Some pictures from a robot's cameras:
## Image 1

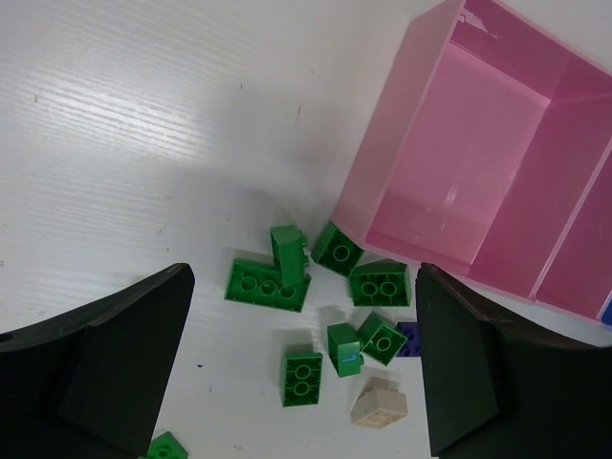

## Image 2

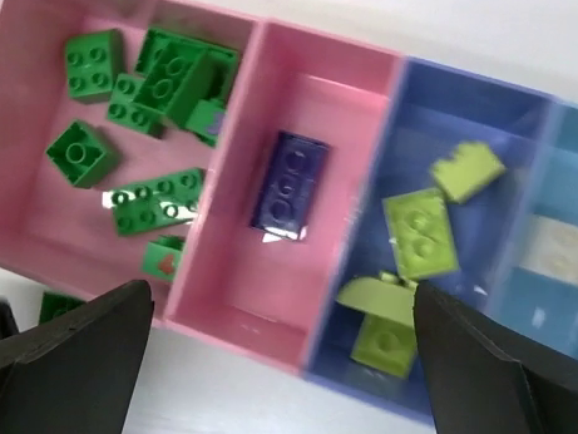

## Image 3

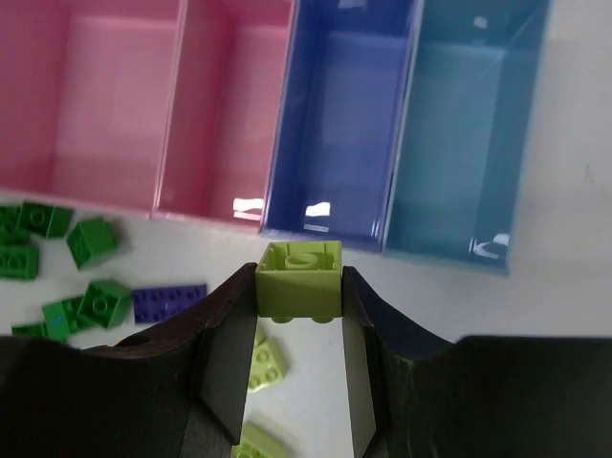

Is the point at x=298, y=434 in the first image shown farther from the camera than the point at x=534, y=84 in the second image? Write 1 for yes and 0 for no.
1
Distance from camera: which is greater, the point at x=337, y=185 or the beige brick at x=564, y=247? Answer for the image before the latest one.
The point at x=337, y=185
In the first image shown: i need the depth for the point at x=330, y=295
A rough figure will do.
322 mm
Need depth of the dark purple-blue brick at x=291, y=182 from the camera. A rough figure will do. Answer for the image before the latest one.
304 mm
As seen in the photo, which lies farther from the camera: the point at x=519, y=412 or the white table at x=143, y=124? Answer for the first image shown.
The white table at x=143, y=124
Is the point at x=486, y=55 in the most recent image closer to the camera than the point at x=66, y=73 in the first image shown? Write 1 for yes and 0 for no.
0
